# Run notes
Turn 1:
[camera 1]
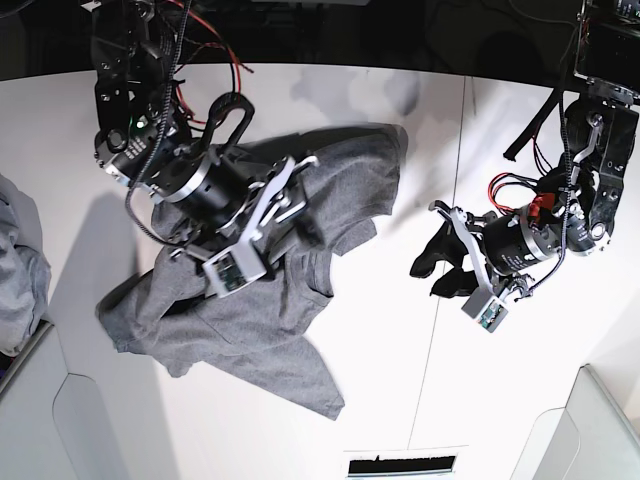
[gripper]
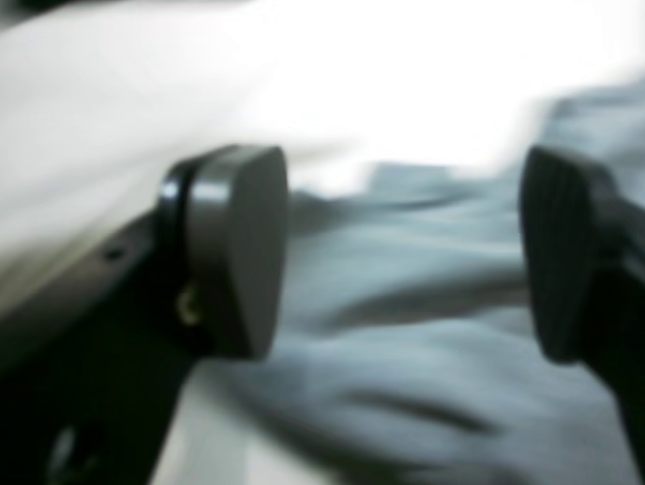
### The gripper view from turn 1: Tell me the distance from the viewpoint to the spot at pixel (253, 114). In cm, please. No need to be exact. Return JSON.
{"estimate_cm": 34}

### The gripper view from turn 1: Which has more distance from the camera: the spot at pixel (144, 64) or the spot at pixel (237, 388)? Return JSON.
{"estimate": "spot at pixel (144, 64)"}

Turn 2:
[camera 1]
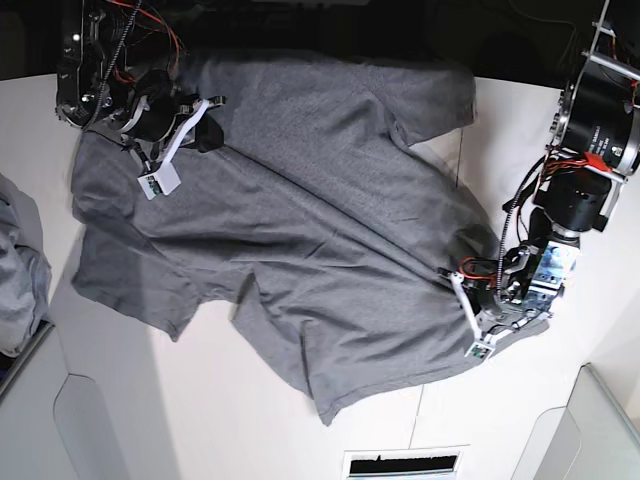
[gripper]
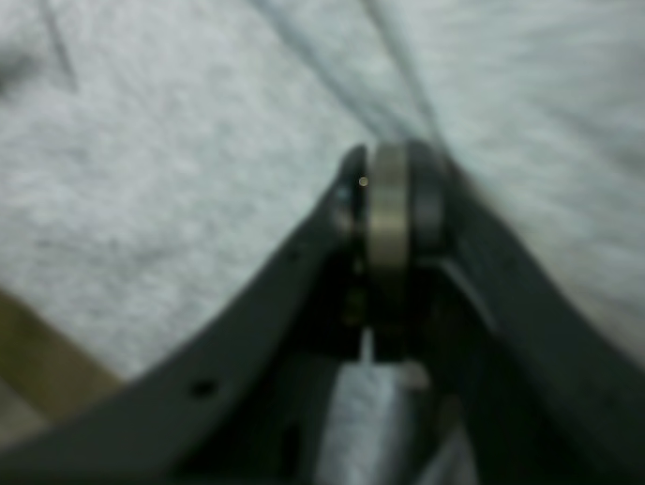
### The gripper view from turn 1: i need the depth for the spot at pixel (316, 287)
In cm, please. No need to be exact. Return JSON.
{"estimate_cm": 28}

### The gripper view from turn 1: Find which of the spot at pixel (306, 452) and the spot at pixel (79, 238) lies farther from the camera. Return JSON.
{"estimate": "spot at pixel (79, 238)"}

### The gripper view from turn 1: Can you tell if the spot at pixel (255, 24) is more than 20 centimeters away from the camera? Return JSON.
{"estimate": true}

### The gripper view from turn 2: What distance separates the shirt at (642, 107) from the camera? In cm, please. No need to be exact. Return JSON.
{"estimate_cm": 10}

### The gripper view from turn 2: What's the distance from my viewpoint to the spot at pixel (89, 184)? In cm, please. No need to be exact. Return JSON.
{"estimate_cm": 19}

